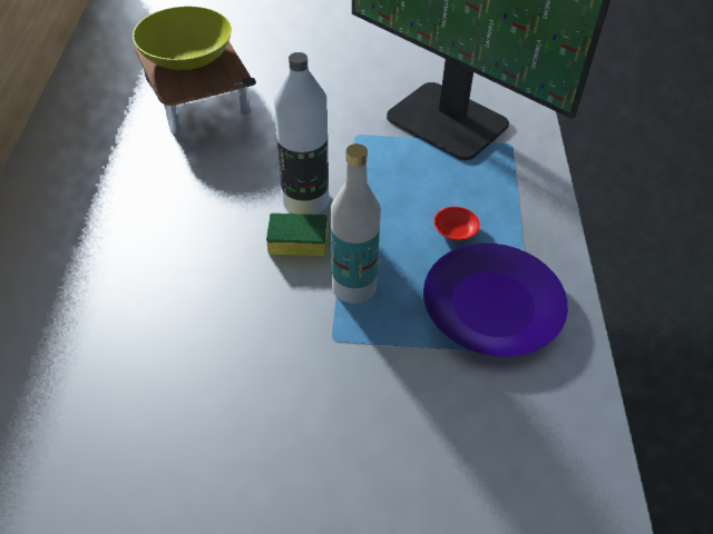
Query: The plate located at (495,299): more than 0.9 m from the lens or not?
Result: Yep
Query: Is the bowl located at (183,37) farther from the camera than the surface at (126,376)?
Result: Yep
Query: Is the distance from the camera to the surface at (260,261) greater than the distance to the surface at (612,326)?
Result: Nope
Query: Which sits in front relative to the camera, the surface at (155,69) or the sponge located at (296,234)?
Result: sponge located at (296,234)
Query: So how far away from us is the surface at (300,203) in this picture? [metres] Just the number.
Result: 1.34
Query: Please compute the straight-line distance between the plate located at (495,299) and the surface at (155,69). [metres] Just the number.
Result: 0.84
